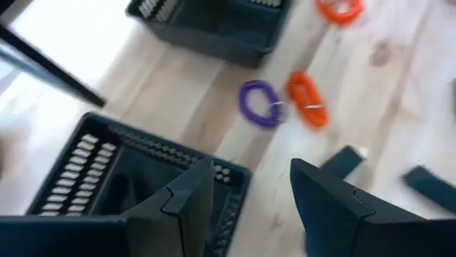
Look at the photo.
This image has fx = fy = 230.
Q1. The orange coil at (303, 91) wider than 0.011 m? Answer yes or no.
A1. Yes.

Q2. The purple coil at (269, 121) wider than 0.07 m? Answer yes or no.
A2. No.

